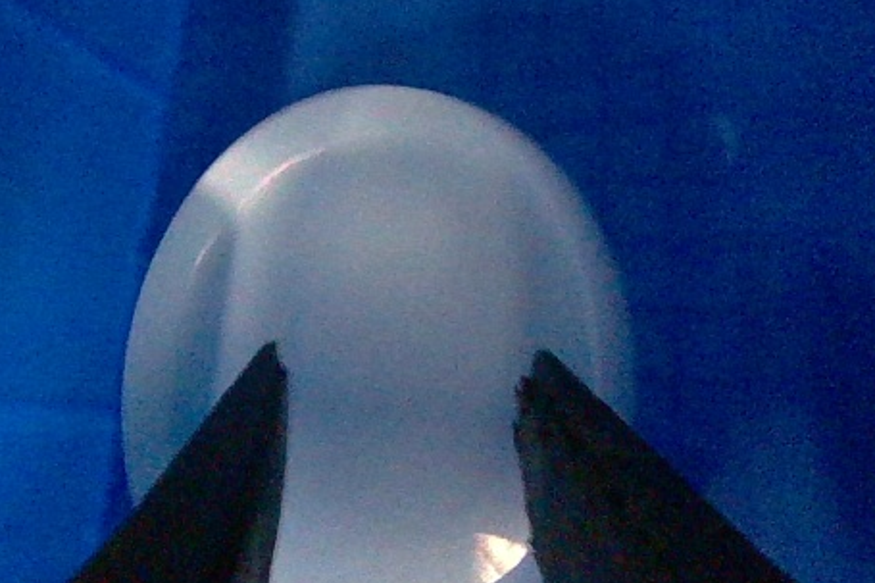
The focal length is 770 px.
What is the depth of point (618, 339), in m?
0.231
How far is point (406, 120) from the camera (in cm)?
27.3
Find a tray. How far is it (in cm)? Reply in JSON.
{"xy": [375, 235], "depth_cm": 28.2}
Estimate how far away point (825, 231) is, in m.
0.225
